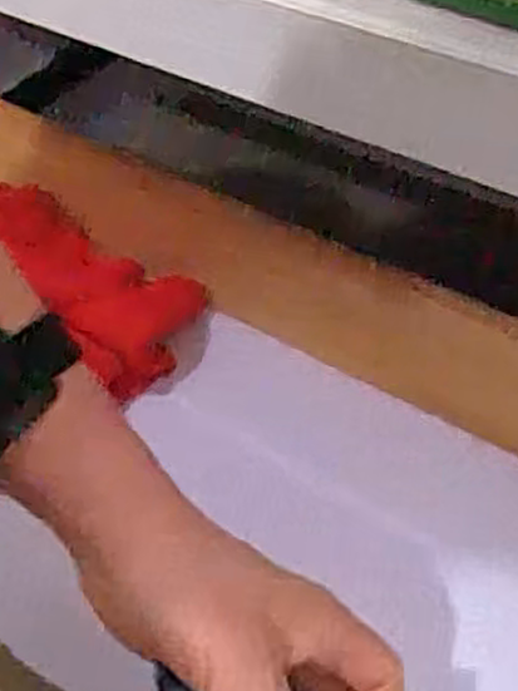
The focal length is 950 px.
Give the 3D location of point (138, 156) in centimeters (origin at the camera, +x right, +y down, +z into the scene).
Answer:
(-7.3, -11.5, 56.3)

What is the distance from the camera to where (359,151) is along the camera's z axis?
0.42m

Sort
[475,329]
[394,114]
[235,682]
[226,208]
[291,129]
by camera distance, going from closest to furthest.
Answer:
[235,682]
[394,114]
[291,129]
[475,329]
[226,208]

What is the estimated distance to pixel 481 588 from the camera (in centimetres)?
50.2

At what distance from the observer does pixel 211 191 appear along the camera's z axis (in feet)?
1.81

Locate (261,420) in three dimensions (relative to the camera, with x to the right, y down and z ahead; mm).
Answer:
(2, 43, 572)

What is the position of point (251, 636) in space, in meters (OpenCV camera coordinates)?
(-0.003, 0.099, 0.346)

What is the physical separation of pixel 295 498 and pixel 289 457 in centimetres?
2.6

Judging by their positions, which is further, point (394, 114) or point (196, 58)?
point (196, 58)

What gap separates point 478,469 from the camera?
54.5 centimetres

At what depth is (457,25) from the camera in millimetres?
360

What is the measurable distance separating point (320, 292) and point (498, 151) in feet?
0.65

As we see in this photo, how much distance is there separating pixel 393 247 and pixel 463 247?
4.8 centimetres

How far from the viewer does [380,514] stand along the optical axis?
530 mm

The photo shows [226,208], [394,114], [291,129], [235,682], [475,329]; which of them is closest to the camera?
[235,682]

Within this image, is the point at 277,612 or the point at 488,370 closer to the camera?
the point at 277,612

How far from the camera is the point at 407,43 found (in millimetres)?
365

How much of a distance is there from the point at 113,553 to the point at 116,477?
0.03 m

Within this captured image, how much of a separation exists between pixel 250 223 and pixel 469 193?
178mm

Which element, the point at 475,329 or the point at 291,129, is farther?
the point at 475,329

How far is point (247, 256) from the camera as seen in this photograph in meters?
0.57

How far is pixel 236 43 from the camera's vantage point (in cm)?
41.6

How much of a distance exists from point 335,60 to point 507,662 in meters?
0.29
